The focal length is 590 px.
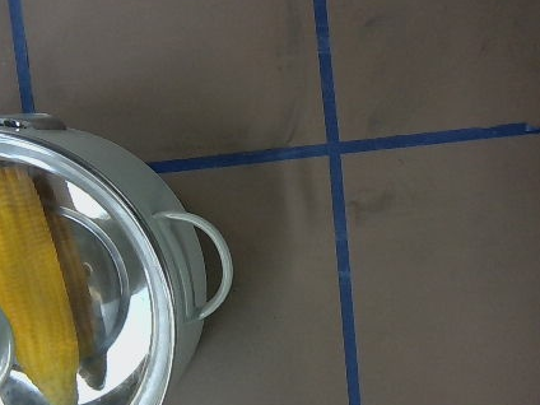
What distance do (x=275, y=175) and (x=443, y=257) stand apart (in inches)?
6.03

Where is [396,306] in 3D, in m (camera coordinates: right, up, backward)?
(0.105, -0.086, -0.485)

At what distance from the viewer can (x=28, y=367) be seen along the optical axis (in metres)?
0.396

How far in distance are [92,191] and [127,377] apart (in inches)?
5.50

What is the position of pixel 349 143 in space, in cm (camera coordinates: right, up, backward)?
(6.4, 4.7, -47.4)

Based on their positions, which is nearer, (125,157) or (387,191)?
(125,157)

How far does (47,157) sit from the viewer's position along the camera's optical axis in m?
0.346

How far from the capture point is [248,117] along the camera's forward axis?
1.555ft

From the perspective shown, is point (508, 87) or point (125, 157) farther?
point (508, 87)

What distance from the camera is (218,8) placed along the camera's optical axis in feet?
1.532

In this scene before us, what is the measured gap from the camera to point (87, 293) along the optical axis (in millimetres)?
429

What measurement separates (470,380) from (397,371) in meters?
0.061

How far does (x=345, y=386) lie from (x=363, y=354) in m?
0.031

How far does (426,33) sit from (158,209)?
25.2cm

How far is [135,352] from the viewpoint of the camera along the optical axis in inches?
16.22

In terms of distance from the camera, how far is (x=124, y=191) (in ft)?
1.145

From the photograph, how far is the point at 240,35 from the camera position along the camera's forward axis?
46.8cm

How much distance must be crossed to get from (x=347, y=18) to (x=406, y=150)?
0.115 m

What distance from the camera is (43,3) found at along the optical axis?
0.470m

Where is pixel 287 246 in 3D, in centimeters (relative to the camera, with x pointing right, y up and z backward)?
(1.4, -3.6, -48.3)
